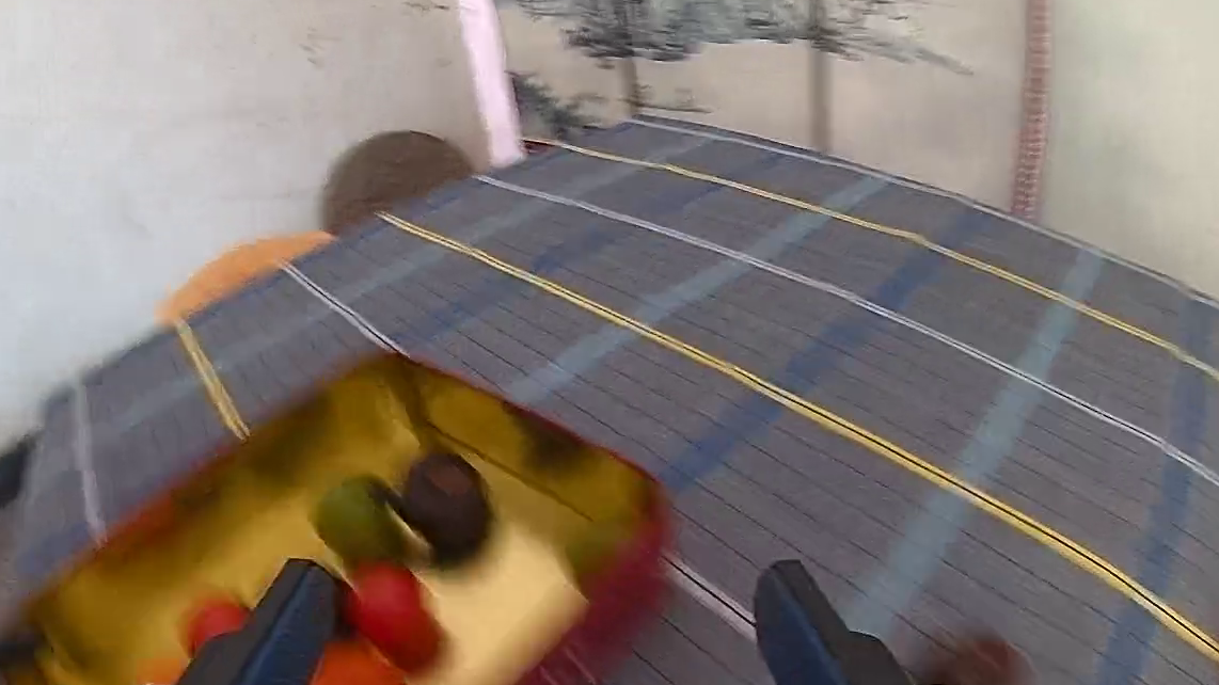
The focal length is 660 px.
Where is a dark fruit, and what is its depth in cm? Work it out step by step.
Pixel: (442, 504)
Endpoints: (416, 530), (482, 478)
Apparent size = sqrt((482 - 416)**2 + (530 - 478)**2) = 84 px
Physical size ~ 3.5 cm
Depth = focal length * physical size / apparent size = 660 * 3.5 / 84 = 27.5 cm
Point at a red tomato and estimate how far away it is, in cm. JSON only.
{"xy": [389, 614], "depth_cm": 22.1}
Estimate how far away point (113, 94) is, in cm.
120.9
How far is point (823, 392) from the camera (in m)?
0.31
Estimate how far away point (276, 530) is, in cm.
29.0
